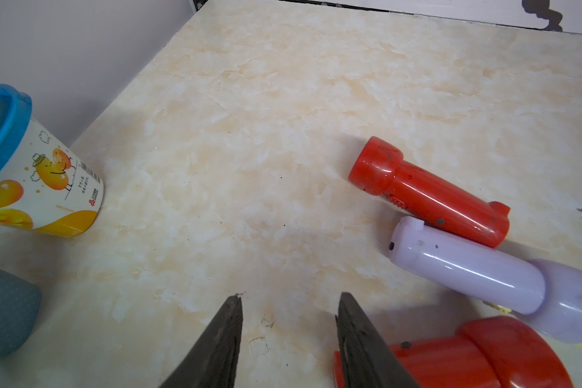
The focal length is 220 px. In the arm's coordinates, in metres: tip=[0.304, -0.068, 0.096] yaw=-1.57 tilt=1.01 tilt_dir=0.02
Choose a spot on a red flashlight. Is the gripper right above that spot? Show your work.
Red flashlight: pixel (423, 194)
Going straight down, the gripper lands at: (289, 315)
Offset right in the image ≈ 0.110 m
Offset up in the image ≈ 0.079 m
Image right, in the arm's axes = (cos(yaw), sin(yaw)) = (cos(-1.57), sin(-1.57)) = (0.001, -1.000)
Image up, in the arm's axes = (-sin(yaw), cos(yaw)) = (1.000, 0.001)
Move = offset right · image right + offset up · image up = 0.110 · (0.001, -1.000) + 0.079 · (1.000, 0.001) = (0.079, -0.110) m
Goal = tip + move = (0.304, -0.068) + (0.079, -0.110) = (0.383, -0.178) m
Length of the move = √(0.079² + (-0.110)²) = 0.135 m
Lined up (within 0.02 m)? 0.135 ≥ 0.02, so no
